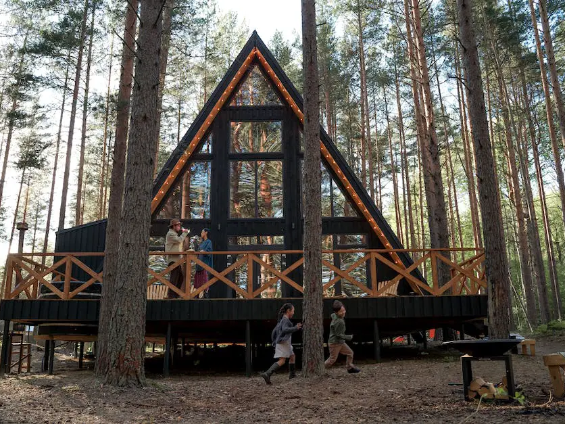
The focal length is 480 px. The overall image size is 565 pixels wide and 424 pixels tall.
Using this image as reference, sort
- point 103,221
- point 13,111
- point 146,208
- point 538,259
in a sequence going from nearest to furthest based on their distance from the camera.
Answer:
point 146,208
point 103,221
point 13,111
point 538,259

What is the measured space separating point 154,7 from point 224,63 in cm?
1850

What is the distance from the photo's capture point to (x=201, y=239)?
13192 millimetres

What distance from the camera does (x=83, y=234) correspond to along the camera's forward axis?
1303 centimetres

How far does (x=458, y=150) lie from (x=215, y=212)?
18498mm

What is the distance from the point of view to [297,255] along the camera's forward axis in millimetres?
13126

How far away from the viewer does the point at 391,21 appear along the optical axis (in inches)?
870

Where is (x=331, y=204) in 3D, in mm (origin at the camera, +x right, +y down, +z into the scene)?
(1396, -212, 13764)

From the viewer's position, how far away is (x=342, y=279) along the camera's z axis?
1344cm

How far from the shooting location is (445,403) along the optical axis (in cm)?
577

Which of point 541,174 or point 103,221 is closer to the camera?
point 103,221

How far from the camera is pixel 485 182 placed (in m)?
9.10

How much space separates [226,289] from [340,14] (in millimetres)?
17563

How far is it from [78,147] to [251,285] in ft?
66.7

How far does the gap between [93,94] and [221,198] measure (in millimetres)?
4315

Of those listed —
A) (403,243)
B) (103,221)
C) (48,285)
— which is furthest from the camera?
(403,243)

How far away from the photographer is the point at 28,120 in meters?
20.1

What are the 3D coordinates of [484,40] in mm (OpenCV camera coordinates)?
(8737, -7387, 21006)

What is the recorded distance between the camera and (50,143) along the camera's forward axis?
15510mm

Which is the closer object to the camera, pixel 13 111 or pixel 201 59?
pixel 13 111

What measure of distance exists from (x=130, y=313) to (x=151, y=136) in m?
2.86

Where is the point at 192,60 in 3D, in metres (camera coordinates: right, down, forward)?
(-4.82, -8.09, 25.53)

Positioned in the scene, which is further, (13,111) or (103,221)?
(13,111)
